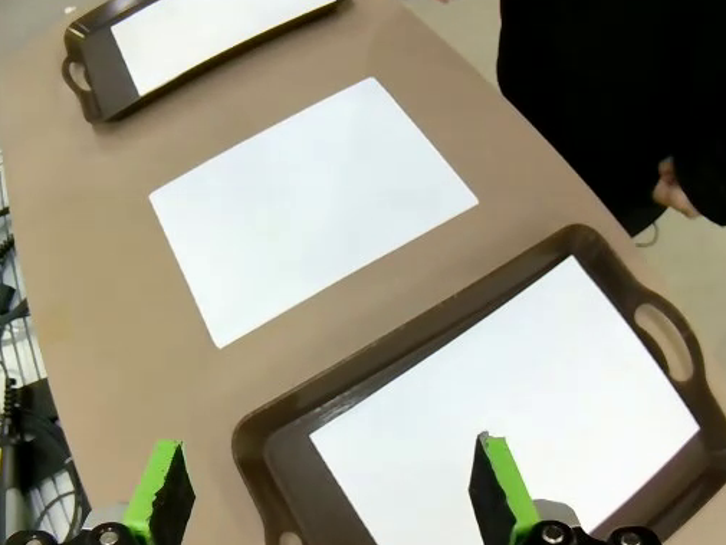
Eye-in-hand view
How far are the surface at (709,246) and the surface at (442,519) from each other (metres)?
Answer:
1.498 m or so.
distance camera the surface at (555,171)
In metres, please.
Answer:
Around 0.523 m.
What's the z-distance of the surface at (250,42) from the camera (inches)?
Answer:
Depth: 23.9 in.
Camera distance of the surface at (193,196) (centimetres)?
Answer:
It's roughly 54.5 cm from the lens.
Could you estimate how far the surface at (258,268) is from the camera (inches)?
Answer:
Approximately 19.8 in.
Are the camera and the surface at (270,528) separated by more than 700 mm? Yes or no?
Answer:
no
